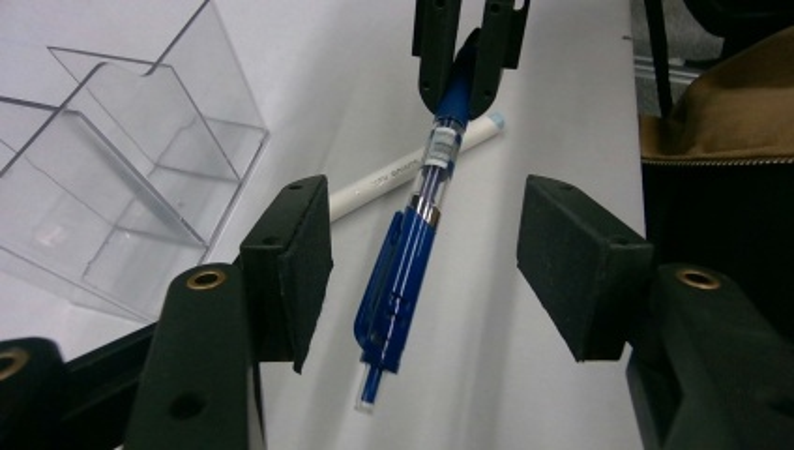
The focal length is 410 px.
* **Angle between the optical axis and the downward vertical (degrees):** 30
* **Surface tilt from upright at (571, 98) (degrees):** 90
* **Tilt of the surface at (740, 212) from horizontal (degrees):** 40
